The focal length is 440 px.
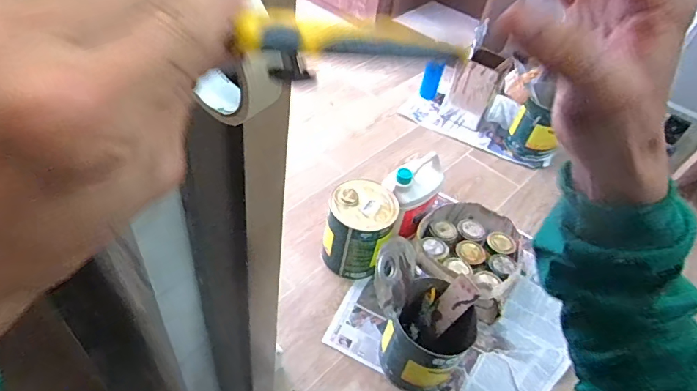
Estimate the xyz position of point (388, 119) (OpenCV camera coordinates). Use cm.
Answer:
(14.1, -27.7, 165.7)

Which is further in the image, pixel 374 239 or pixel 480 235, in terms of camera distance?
pixel 480 235

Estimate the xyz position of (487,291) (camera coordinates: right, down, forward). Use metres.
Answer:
(0.319, 0.225, 1.073)

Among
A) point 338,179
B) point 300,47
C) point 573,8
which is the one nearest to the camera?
point 300,47

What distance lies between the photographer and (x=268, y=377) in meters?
0.820

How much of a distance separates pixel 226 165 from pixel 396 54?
29.3 cm

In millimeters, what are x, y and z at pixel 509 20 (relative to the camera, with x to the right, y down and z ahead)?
(69, -76, 204)

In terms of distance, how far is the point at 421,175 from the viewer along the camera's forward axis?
1.190 metres

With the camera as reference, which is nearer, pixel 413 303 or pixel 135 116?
pixel 135 116

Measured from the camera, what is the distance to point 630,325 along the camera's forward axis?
0.321m

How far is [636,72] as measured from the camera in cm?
20.8

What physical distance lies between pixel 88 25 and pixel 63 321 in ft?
3.146

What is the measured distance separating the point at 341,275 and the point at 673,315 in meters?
0.873

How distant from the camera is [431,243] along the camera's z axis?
116.8cm

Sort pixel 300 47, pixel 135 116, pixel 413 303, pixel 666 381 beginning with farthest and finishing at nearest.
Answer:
pixel 413 303 → pixel 666 381 → pixel 300 47 → pixel 135 116

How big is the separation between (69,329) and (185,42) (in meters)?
0.968

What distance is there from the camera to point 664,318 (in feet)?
1.002

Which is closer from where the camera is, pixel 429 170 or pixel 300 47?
pixel 300 47

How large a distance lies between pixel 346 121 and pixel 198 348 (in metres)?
1.103

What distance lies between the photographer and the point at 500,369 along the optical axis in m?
1.051

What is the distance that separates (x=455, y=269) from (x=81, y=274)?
0.858m

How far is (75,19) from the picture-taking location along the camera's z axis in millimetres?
106

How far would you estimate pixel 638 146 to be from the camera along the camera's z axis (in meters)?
0.235
